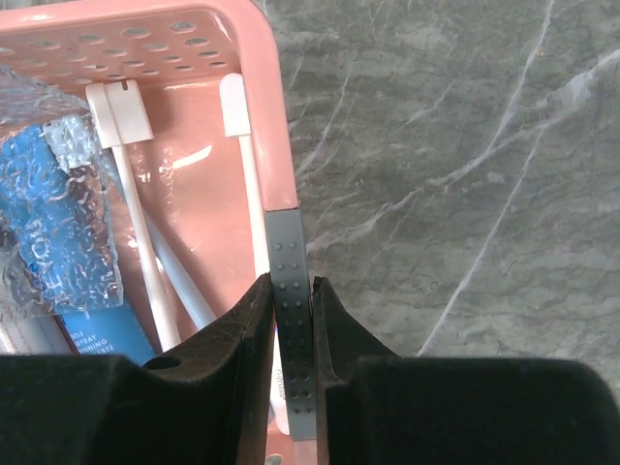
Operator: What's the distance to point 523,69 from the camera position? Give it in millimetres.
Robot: approximately 197 mm
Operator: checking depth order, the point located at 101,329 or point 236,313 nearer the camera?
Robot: point 236,313
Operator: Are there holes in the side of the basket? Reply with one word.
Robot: Yes
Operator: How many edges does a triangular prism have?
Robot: Nine edges
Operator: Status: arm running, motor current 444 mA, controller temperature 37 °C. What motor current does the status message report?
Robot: The reported motor current is 444 mA.
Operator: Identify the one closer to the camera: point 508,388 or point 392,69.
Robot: point 508,388
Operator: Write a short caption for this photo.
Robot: A dark gripper reaches the rim of a pink basket of small items on a grey marbled surface.
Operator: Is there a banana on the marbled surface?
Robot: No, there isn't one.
